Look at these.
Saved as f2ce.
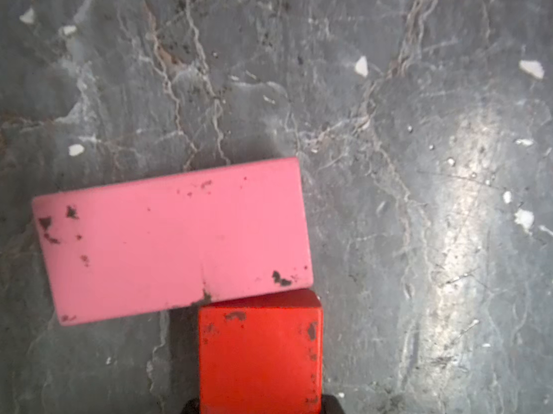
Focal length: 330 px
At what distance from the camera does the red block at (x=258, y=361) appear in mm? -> 73 mm
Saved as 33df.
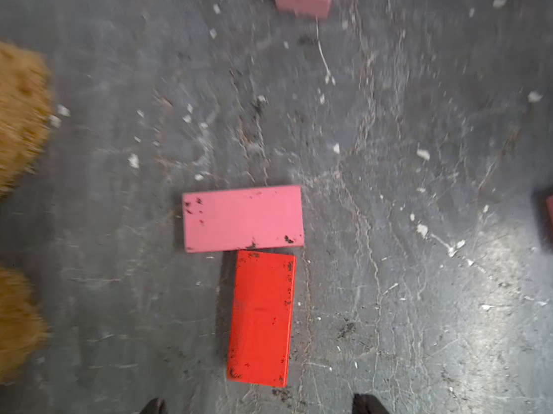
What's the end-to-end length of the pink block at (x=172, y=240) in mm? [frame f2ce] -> 57 mm
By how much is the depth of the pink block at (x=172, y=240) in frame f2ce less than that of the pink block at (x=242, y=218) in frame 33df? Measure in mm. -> 93 mm
